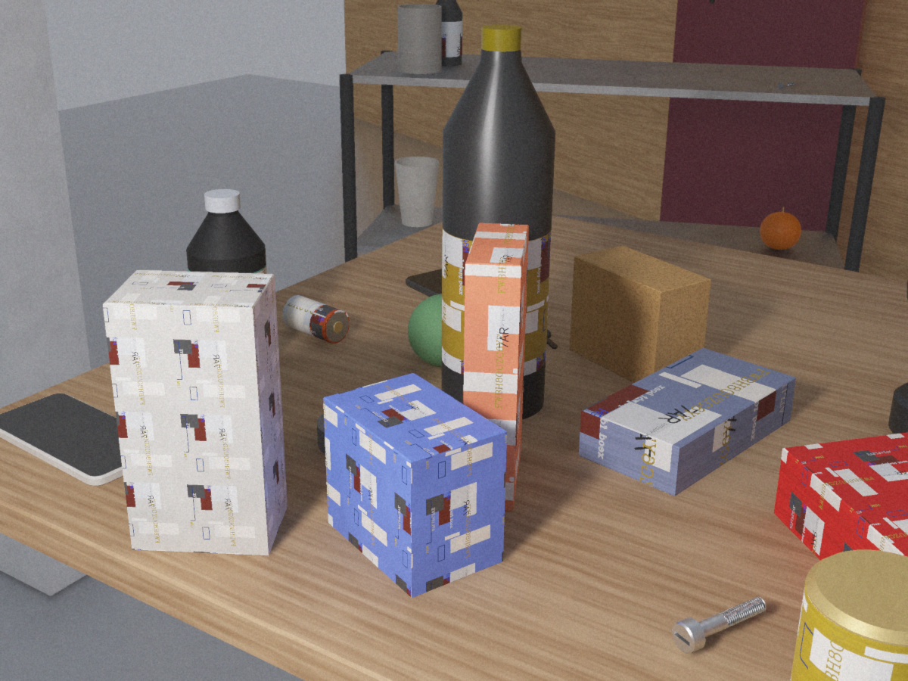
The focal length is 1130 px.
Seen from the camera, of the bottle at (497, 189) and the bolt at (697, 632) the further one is the bottle.
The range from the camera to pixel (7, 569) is 78.3 in.
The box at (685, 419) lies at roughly 33.3 in from the camera.
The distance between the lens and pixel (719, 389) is 35.3 in.
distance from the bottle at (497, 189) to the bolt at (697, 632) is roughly 14.3 in
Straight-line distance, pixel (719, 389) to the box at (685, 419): 2.6 in.
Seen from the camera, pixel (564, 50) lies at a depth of 166.9 in.
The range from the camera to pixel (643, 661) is 25.6 in.
